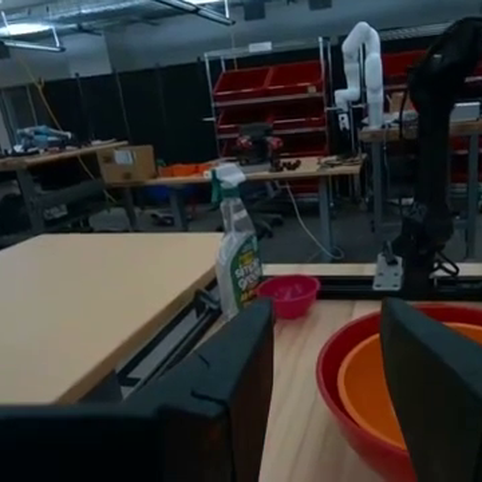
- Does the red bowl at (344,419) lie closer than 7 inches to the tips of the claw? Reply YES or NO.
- NO
